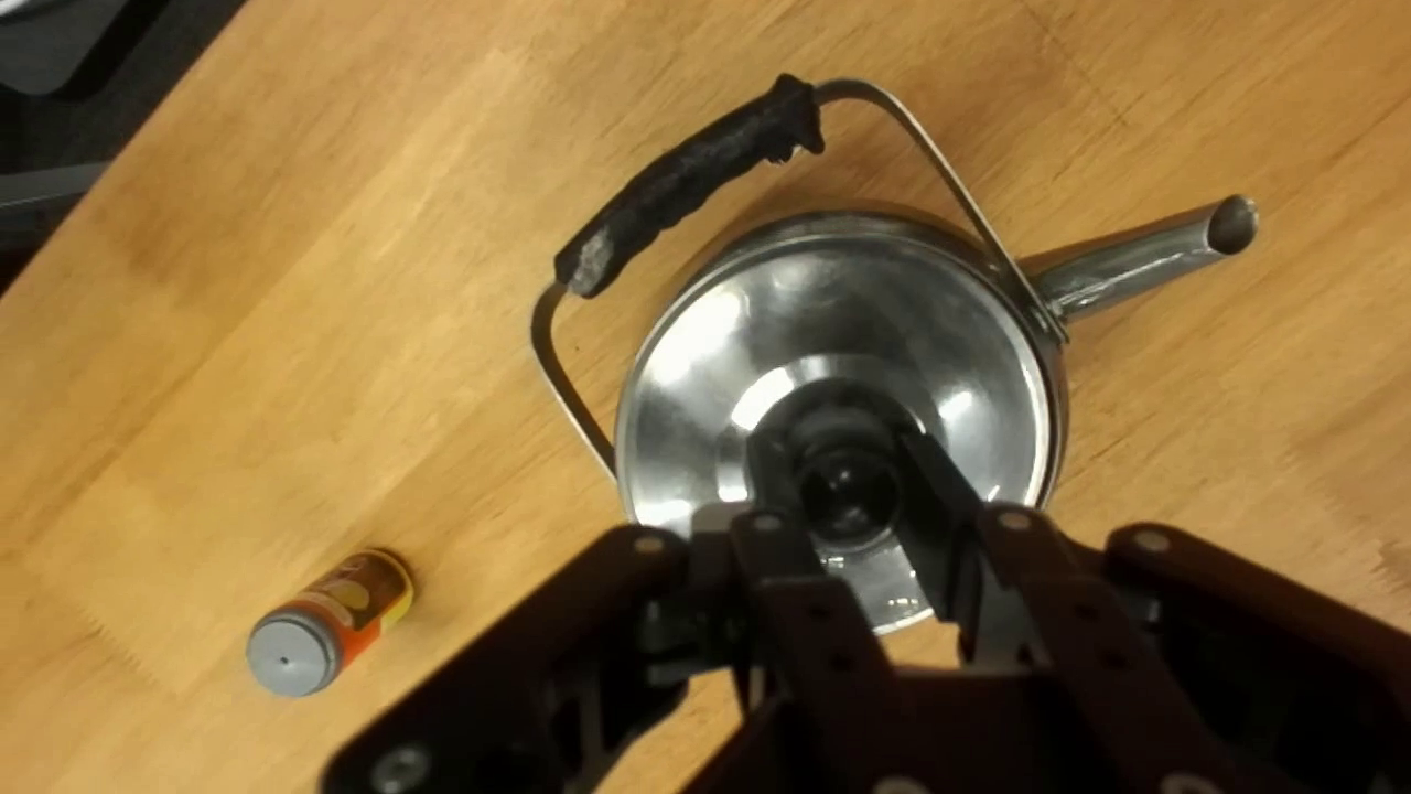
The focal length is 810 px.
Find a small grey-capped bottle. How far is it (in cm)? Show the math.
Pixel: (332, 628)
Edge pixels: (257, 678), (409, 571)
Size in pixels = √((409 − 257)² + (678 − 571)²) = 186 px
True size ≈ 5.7 cm
Distance = focal length × true size / size in pixels = 810 × 5.7 / 186 = 24.8 cm
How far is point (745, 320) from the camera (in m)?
0.172
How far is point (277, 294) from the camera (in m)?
0.274
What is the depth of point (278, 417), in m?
0.283
